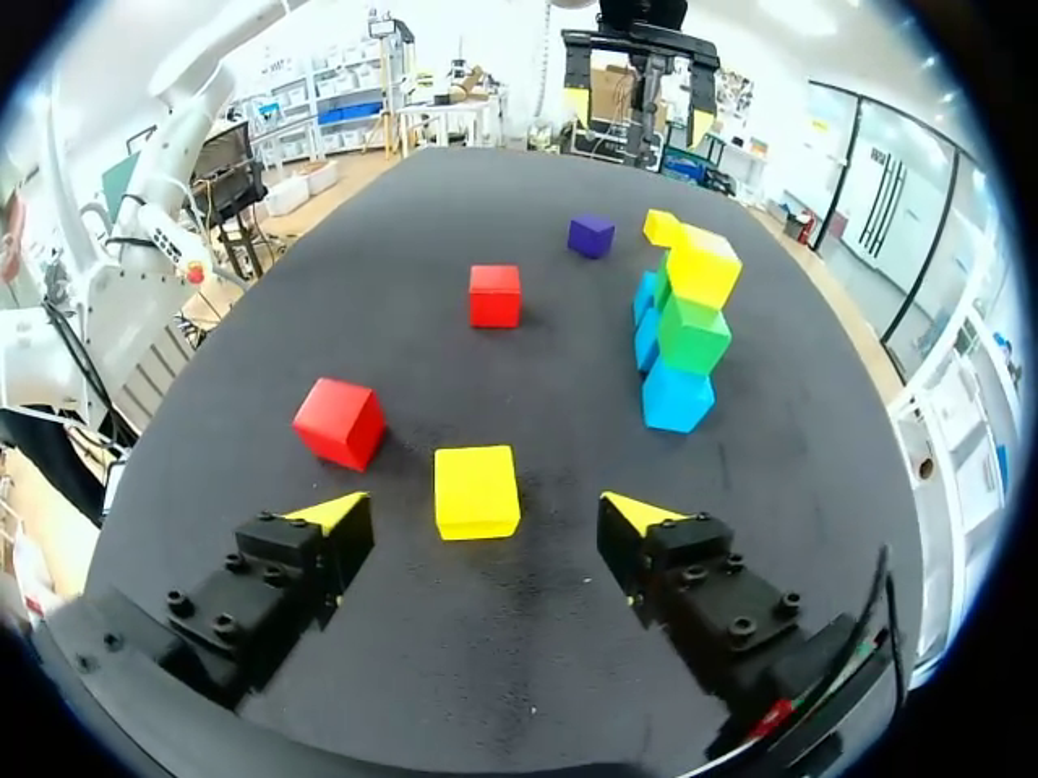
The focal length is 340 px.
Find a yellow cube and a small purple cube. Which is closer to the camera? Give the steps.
Yellow cube: pixel (477, 493), depth ≈ 11.9 cm
Small purple cube: pixel (589, 230), depth ≈ 26.9 cm
Depths: 11.9 < 26.9
Closer: yellow cube
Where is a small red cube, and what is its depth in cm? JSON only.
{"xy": [341, 425], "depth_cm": 13.4}
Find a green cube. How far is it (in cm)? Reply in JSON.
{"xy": [693, 331], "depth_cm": 14.2}
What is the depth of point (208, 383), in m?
0.181
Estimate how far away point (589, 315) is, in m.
0.234
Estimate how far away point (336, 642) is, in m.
0.098
